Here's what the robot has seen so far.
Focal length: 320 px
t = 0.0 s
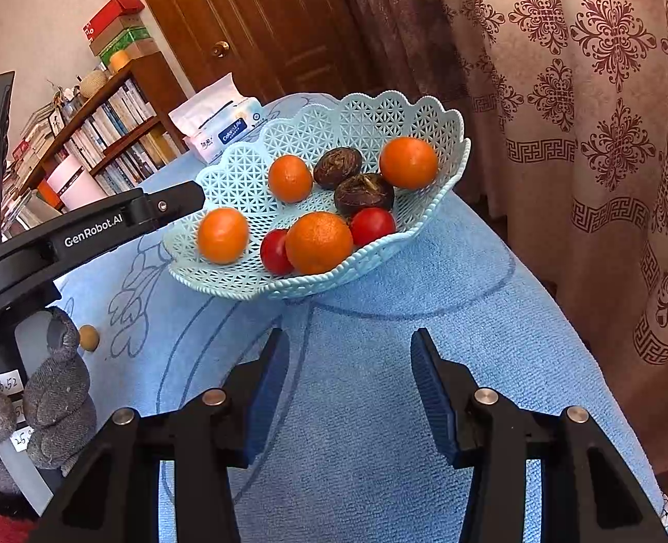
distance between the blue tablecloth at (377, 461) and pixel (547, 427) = 6.9 cm
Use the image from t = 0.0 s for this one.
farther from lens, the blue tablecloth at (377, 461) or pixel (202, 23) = Pixel (202, 23)
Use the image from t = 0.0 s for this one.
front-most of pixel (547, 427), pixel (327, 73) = Pixel (547, 427)
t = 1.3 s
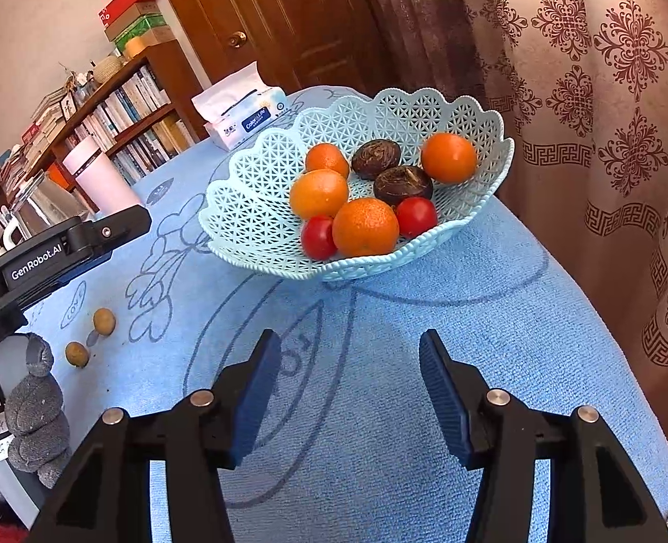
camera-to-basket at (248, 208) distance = 24.0 cm
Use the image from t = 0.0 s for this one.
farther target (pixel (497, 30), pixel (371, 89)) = Pixel (371, 89)
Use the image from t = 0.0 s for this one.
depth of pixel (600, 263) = 40.8 cm
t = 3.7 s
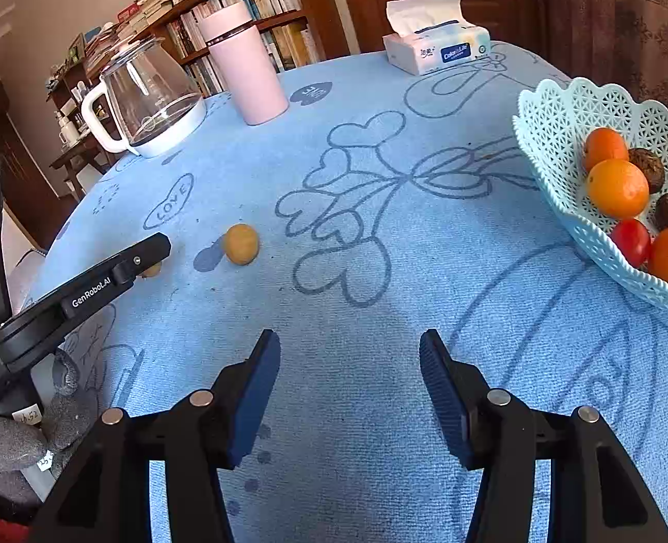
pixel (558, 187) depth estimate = 15.8 cm
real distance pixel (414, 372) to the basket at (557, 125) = 19.8 cm
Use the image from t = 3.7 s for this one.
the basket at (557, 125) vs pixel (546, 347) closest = Pixel (546, 347)
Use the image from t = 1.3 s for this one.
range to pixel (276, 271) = 14.2 cm
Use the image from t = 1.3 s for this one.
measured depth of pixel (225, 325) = 20.8 cm
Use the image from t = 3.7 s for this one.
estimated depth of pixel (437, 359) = 9.5 cm
